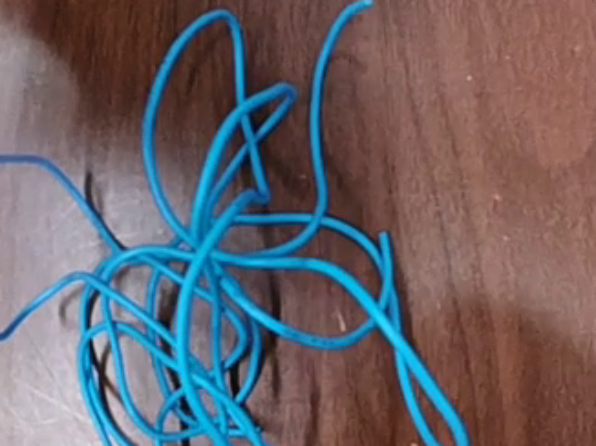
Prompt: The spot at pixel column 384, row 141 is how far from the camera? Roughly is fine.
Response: 14 cm

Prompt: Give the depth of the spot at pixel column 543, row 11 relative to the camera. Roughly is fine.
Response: 14 cm

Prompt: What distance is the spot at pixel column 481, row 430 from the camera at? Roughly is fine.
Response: 13 cm

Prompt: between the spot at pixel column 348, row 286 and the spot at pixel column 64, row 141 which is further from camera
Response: The spot at pixel column 64, row 141

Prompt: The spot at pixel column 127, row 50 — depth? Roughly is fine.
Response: 15 cm

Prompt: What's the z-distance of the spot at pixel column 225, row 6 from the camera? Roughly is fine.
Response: 15 cm

